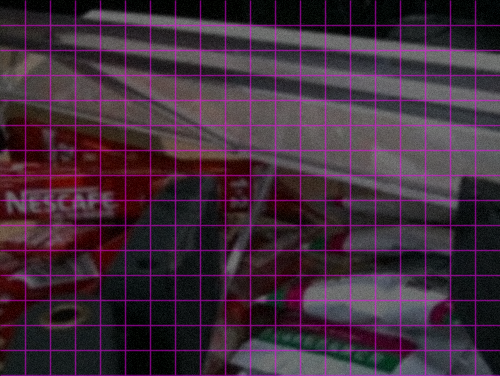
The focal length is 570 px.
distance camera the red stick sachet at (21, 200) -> Relative to the camera, the red stick sachet at (21, 200) sits at a depth of 0.213 m.
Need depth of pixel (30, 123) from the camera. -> The camera depth at pixel (30, 123) is 0.235 m.
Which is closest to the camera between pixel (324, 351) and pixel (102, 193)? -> Looking at pixel (324, 351) and pixel (102, 193), the camera sits closer to pixel (324, 351).
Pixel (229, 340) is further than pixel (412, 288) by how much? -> The depth offset of pixel (229, 340) relative to pixel (412, 288) is 0.034 m.
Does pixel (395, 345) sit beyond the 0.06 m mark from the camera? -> yes
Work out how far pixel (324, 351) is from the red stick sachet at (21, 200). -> As the crow flies, pixel (324, 351) to the red stick sachet at (21, 200) is 0.125 m.
